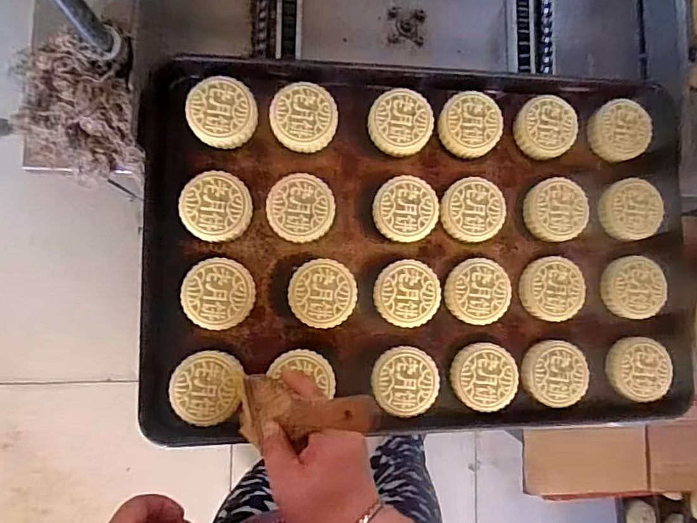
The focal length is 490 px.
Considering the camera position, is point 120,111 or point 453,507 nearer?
point 120,111

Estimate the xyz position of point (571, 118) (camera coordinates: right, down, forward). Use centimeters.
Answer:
(26.1, -16.7, 54.8)

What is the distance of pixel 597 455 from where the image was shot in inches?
27.56

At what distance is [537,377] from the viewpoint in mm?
521

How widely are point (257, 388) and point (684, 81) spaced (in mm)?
601

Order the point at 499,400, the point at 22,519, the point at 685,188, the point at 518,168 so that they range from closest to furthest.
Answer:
the point at 499,400
the point at 518,168
the point at 685,188
the point at 22,519

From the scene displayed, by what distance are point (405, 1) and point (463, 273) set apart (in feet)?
1.154

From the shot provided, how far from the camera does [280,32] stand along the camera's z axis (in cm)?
56.5

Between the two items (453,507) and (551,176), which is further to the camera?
(453,507)

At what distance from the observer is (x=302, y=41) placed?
1.898ft

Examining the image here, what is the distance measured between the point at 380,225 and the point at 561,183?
0.710 ft

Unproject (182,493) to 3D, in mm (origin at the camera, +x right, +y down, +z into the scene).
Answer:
(-385, 541, 1178)

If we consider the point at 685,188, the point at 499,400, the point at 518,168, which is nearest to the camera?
the point at 499,400

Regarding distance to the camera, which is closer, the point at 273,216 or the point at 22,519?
the point at 273,216

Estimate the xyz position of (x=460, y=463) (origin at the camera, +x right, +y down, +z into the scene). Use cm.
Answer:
(28.6, 51.2, 121.6)

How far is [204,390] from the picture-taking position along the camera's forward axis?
0.497 m

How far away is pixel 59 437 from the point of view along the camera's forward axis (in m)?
1.178

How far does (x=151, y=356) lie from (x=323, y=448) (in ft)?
0.724

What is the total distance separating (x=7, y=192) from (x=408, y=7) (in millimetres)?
1066

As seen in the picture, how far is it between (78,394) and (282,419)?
965 millimetres

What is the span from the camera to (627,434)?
699mm

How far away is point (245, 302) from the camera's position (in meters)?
0.508

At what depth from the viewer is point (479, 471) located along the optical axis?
1.220 m
